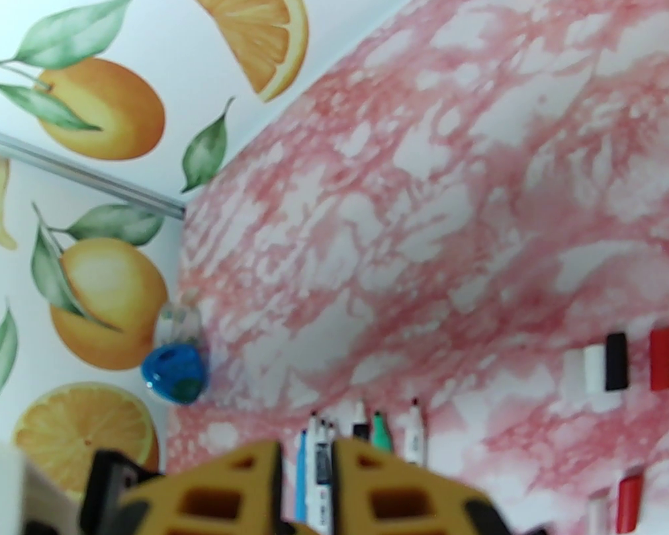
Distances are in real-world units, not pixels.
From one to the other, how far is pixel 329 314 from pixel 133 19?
500 mm

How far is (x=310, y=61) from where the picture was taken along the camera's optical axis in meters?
0.625

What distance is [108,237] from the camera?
839 mm

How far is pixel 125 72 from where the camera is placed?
60.6 cm

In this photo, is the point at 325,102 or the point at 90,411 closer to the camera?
the point at 325,102

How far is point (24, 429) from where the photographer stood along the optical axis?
1.941 ft

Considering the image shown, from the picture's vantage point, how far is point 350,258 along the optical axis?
46.6cm

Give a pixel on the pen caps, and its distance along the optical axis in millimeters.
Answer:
(616, 362), 227 millimeters

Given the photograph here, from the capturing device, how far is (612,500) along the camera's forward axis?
20.5 centimetres

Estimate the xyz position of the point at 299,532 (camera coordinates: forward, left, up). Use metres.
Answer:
(0.117, 0.010, -0.082)

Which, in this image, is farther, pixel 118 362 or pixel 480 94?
pixel 118 362

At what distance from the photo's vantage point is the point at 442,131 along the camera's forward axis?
408 mm

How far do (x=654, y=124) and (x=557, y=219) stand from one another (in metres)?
0.111

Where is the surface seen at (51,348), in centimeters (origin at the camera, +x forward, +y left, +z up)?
(68.1, 52.1, -15.9)

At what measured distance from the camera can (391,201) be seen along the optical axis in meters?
0.441

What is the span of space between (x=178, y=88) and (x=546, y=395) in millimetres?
676

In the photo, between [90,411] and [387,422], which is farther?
[90,411]

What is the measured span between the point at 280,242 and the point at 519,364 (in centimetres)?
36.5
